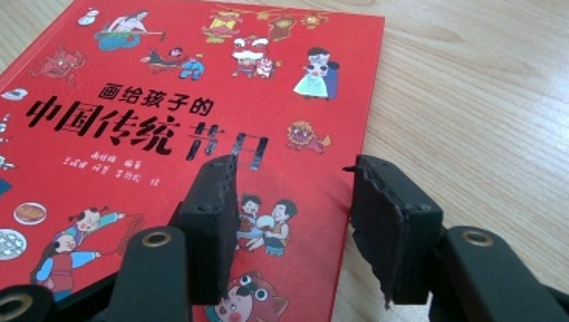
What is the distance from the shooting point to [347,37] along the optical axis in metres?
0.157

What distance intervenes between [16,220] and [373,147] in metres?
0.135

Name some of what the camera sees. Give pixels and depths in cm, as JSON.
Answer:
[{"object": "red cover", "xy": [96, 132], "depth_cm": 13.3}]

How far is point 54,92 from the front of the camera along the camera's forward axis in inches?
5.82

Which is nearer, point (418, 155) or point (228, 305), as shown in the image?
point (228, 305)

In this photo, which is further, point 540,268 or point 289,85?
point 289,85

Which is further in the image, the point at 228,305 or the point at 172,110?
the point at 172,110

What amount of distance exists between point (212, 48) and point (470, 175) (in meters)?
0.122

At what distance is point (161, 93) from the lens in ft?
0.471

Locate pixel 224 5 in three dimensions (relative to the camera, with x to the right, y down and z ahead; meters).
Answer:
(-0.032, -0.083, 0.177)

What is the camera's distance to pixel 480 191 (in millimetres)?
124

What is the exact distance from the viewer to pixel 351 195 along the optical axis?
9.9 cm

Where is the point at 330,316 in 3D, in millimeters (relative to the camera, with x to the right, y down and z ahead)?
(13, 44, 95)

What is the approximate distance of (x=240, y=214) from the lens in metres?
0.111

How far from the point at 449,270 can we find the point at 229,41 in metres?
0.137

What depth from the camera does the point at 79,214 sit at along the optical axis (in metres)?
0.113

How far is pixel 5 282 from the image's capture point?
0.101 metres
